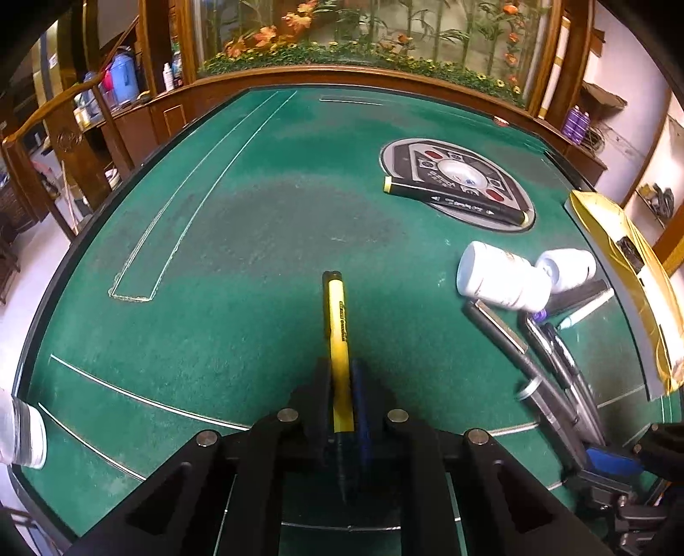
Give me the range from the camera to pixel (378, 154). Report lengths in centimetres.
Close to 26.4 centimetres.
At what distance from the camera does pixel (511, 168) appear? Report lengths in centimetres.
Maybe 29.6 centimetres.
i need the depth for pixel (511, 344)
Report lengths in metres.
0.129 metres from the camera.
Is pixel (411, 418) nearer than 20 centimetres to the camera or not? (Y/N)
Y
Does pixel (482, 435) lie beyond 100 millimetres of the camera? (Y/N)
N
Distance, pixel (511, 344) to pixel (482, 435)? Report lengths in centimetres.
Roughly 8.9 centimetres.
